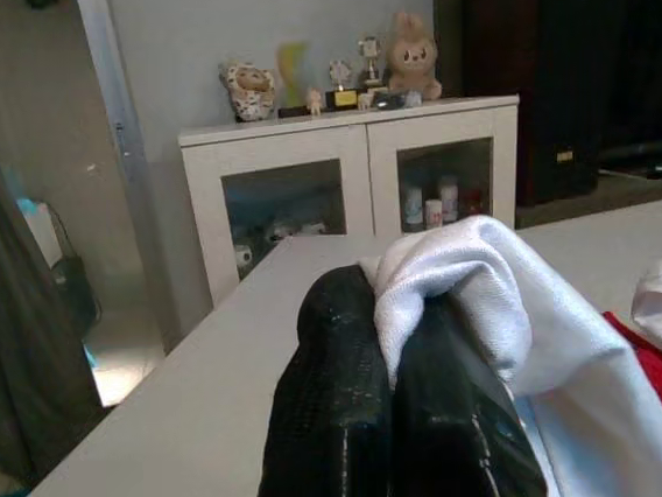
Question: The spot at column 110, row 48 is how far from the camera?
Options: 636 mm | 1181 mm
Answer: 1181 mm

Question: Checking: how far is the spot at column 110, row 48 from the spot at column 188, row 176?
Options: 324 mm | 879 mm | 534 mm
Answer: 534 mm

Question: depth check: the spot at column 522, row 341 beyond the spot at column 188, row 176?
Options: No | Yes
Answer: No

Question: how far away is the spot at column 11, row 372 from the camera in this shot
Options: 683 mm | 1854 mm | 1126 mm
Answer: 1126 mm

